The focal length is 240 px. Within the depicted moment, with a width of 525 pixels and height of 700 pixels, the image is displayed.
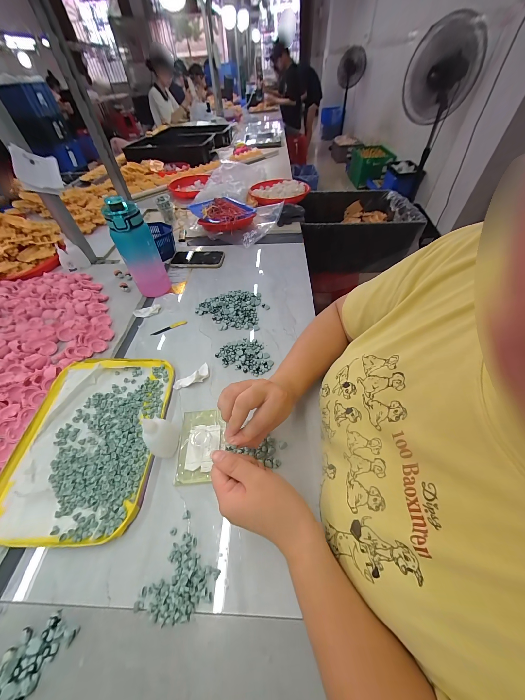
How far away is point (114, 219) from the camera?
45.9 cm

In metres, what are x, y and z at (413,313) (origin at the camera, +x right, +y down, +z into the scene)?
(0.156, -0.038, 0.245)

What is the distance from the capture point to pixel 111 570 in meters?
0.28

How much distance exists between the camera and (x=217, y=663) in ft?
0.75

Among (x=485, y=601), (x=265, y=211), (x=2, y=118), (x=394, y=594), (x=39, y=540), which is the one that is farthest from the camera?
(x=265, y=211)

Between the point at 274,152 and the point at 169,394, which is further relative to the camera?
the point at 274,152

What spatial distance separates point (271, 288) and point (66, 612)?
0.62 metres

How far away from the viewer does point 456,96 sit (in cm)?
178.1

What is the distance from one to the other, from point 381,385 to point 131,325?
1.743ft

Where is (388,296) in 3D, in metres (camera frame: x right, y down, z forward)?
(0.157, -0.066, 0.293)

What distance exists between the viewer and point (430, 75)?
1722mm

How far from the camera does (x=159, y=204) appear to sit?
856mm

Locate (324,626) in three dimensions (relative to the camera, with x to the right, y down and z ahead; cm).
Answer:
(5.1, 22.7, 19.4)

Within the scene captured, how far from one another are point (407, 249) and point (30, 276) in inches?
55.18

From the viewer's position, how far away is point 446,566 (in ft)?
0.49

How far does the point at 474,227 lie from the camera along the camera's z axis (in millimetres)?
227

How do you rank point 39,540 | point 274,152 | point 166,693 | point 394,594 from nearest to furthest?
point 394,594
point 166,693
point 39,540
point 274,152

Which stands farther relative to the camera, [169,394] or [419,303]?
[169,394]

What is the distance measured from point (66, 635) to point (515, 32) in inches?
118.12

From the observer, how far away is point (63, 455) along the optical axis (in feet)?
1.16

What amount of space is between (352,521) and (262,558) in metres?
0.14

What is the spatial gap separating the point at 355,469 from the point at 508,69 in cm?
270.9

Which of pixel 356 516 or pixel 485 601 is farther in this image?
pixel 356 516
